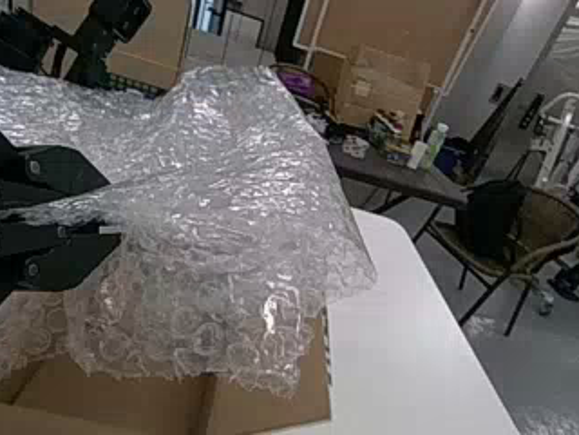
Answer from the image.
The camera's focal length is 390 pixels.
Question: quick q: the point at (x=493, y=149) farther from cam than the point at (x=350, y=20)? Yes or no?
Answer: yes

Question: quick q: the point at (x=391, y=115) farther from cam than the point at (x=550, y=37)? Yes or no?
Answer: no

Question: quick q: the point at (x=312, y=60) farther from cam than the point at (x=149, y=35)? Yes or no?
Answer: yes

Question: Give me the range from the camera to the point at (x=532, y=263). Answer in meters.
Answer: I'd say 1.72 m.

